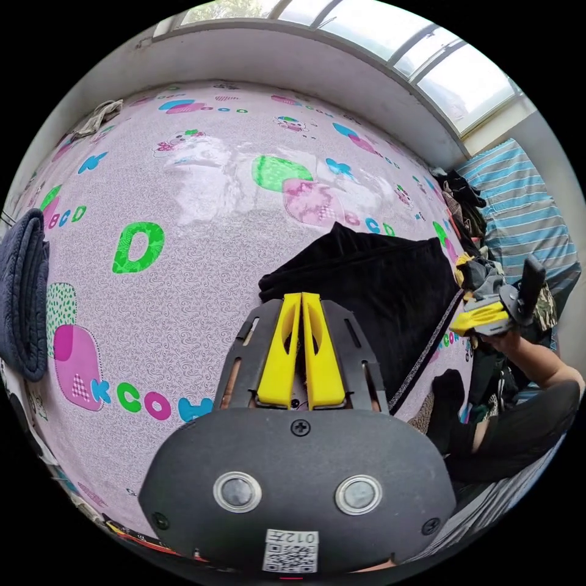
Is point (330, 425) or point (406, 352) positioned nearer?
point (330, 425)

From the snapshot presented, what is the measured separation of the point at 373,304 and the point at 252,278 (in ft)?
0.74

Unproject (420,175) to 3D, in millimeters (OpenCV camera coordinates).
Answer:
(902, -888, 848)

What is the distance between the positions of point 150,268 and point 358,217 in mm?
475

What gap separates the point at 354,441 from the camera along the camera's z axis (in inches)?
1.69

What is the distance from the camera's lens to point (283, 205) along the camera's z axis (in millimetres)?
332

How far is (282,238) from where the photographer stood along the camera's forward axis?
0.31m

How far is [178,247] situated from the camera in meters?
0.24

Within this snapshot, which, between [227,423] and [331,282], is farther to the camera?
[331,282]

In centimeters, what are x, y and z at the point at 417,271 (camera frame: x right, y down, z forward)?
(31.3, -6.9, 37.4)

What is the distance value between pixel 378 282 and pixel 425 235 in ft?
1.58

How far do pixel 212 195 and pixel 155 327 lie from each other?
10.38 inches

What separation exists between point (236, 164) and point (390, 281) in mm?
444

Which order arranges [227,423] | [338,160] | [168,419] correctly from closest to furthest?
[227,423], [168,419], [338,160]

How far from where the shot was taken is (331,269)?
11.40 inches

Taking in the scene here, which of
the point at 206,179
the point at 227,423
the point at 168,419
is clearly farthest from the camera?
the point at 206,179

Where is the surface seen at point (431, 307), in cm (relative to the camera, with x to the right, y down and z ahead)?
(34.9, 2.4, 36.0)

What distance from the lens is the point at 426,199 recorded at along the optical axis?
0.72m

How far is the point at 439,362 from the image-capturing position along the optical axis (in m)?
0.42

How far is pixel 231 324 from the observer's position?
0.810ft

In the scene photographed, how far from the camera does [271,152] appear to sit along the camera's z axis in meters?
0.37

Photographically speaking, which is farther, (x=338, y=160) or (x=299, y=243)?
(x=338, y=160)

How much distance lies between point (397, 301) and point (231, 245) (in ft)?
1.14
